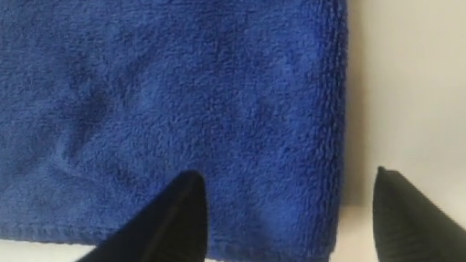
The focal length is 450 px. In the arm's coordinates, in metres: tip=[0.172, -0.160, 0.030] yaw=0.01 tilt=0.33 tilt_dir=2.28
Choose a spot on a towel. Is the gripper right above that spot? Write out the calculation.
Towel: at (169, 32)
Where the gripper would land: (294, 192)
Error right in the picture ≈ -0.039 m
Error up in the picture ≈ 0.045 m
Picture right, in the arm's axes = (cos(yaw), sin(yaw)) = (cos(0.01), sin(0.01)) = (1.000, 0.010)
Picture up, in the arm's axes = (-sin(yaw), cos(yaw)) = (-0.010, 1.000)
Move = error right × picture right + error up × picture up = -0.039 × (1.000, 0.010) + 0.045 × (-0.010, 1.000) = (-0.039, 0.045) m
Target = tip + move = (0.172, -0.160) + (-0.039, 0.045) = (0.133, -0.115) m
Distance to move = √((-0.039)² + 0.045²) = 0.060 m
Lined up (within 0.02 m)? 0.060 ≥ 0.02, so no
